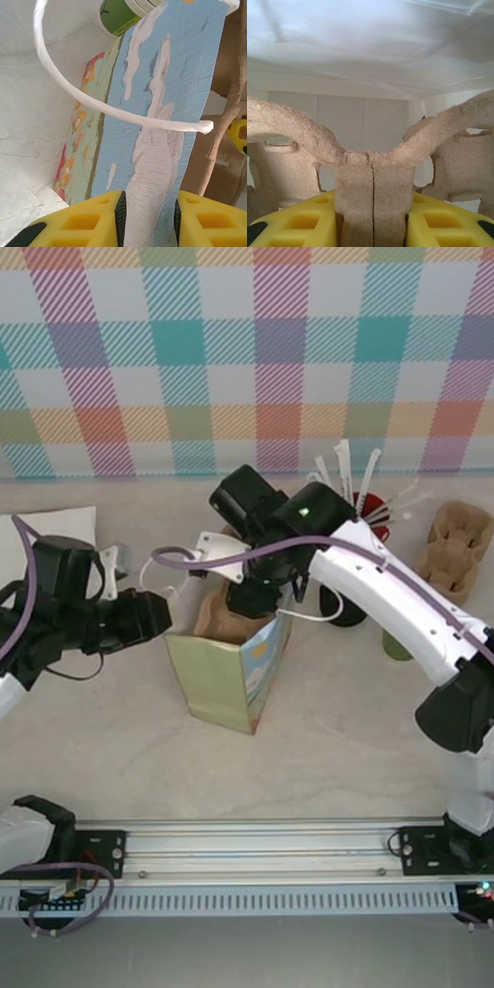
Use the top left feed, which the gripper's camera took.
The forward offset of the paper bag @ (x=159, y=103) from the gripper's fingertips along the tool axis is 4.8 cm.
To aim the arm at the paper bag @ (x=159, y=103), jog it 0.7 cm right and 3.0 cm up.
